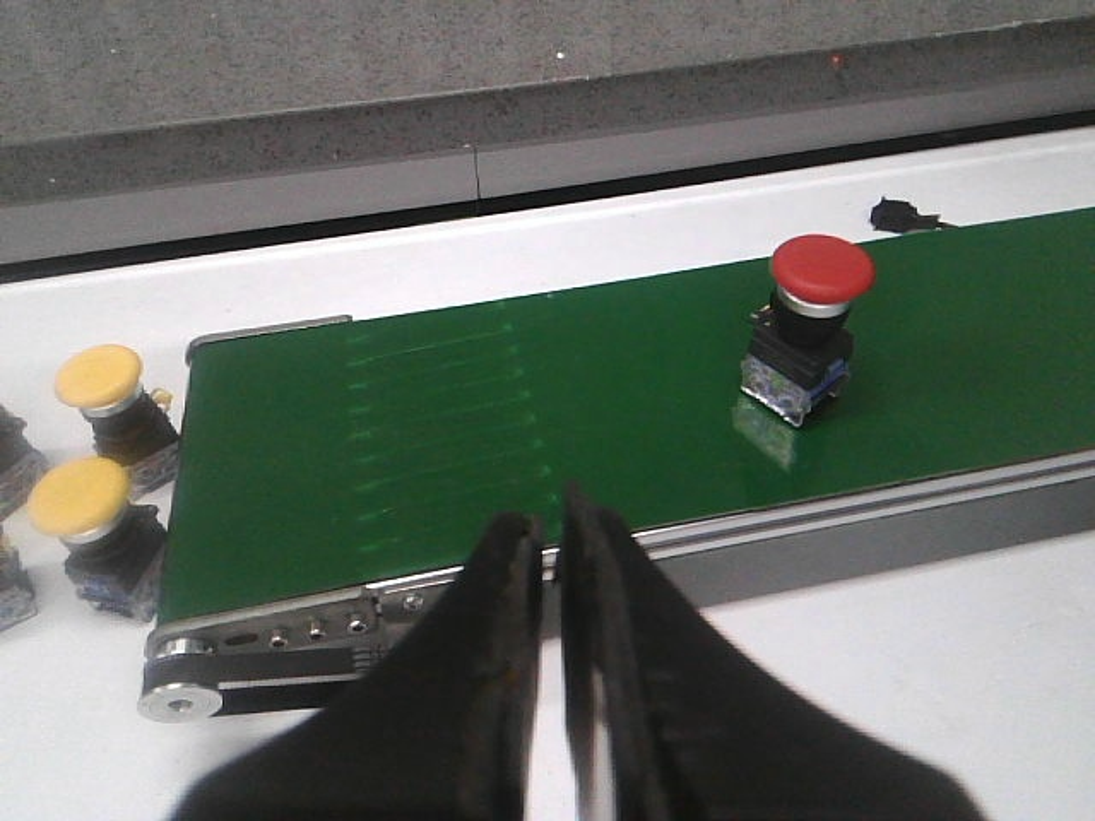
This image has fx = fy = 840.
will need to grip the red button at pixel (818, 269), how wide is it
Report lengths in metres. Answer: 0.036 metres
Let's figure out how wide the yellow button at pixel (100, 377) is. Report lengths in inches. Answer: 1.5 inches
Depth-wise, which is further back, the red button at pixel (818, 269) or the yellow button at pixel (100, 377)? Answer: the yellow button
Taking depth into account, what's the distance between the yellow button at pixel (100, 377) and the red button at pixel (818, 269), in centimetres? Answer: 32.0 centimetres
